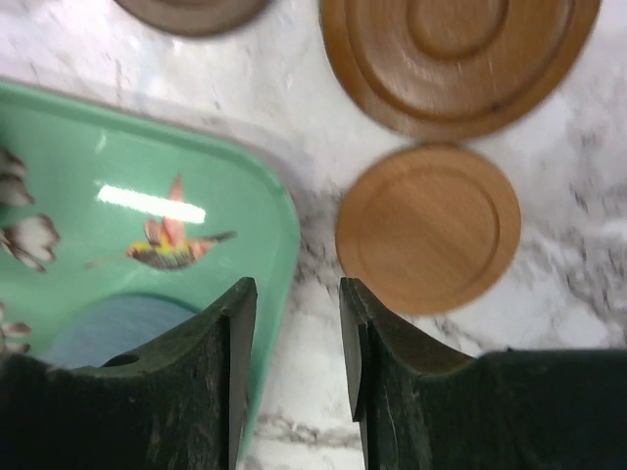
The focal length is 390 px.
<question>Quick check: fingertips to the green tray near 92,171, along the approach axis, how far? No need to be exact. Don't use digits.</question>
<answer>Seven centimetres.</answer>
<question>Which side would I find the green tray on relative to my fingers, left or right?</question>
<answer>Left.</answer>
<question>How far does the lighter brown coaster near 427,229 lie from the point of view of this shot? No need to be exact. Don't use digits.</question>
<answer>Nineteen centimetres.</answer>
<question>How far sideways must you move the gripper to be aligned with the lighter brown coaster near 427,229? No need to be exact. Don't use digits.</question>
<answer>Six centimetres to the right.</answer>
